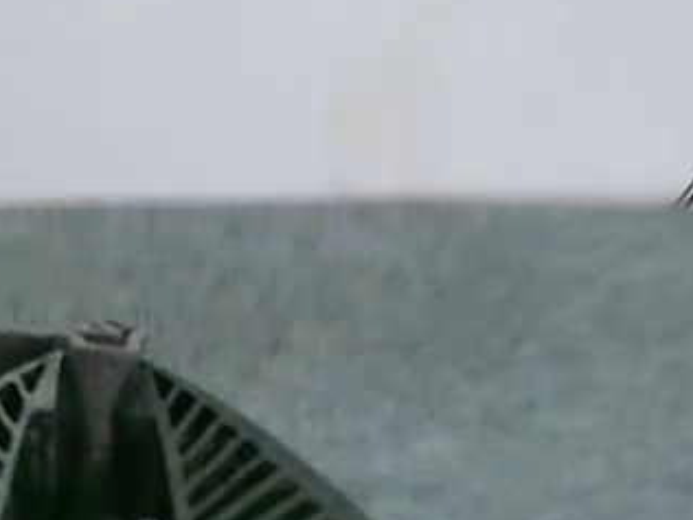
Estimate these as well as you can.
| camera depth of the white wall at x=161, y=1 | 461 millimetres |
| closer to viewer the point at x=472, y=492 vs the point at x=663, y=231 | the point at x=472, y=492 |
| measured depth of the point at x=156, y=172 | 532 millimetres |
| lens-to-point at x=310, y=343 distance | 471 millimetres |
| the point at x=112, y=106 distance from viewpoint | 497 millimetres |
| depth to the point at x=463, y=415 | 465 millimetres |
